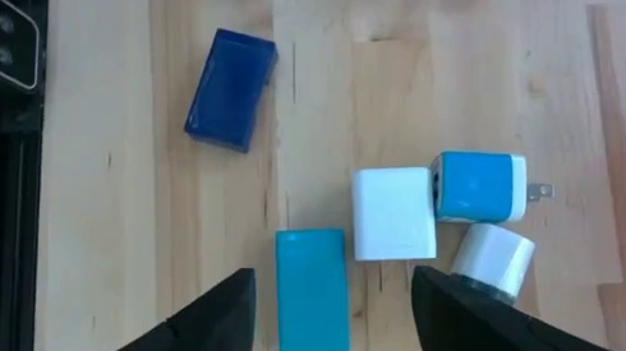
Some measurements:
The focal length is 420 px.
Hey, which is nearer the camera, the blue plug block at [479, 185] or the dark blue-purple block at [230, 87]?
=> Closer: the blue plug block
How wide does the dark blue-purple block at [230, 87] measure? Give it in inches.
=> My estimate is 1.4 inches.
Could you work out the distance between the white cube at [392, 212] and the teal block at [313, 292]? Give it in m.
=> Around 0.056 meters, point to point.
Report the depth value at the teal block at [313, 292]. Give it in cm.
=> It's roughly 21.0 centimeters from the lens.
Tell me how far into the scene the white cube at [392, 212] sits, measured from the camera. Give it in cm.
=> I'd say 20.1 centimeters.
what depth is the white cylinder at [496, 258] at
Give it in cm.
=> Maybe 19.2 centimeters.
